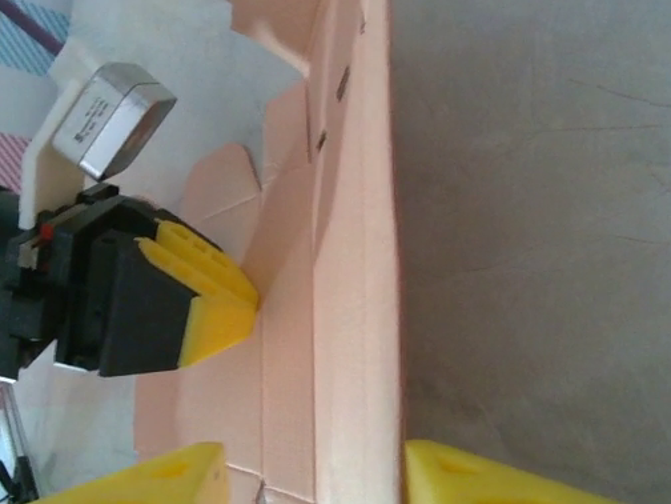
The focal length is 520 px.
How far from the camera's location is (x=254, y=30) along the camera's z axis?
23.1cm

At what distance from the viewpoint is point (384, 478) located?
3.60 inches

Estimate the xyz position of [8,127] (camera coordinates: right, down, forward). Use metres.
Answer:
(-0.448, -0.171, 0.691)

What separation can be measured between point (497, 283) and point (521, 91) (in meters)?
0.060

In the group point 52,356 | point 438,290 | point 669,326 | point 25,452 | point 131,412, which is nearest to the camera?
point 669,326

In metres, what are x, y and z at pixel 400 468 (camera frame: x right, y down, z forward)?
(0.011, 0.036, 0.086)

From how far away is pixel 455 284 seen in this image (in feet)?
0.579

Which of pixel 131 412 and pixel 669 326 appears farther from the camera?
pixel 131 412

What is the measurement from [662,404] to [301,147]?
17.4 cm

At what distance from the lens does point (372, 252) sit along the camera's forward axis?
9.8 centimetres

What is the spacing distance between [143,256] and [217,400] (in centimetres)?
10.9

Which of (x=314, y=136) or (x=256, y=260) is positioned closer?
(x=314, y=136)

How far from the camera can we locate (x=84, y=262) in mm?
210

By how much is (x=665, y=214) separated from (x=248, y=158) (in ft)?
0.664

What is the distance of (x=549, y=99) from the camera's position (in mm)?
160

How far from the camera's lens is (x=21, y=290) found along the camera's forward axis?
19.4cm

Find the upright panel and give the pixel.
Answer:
(357,216)

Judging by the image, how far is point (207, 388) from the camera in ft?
0.954
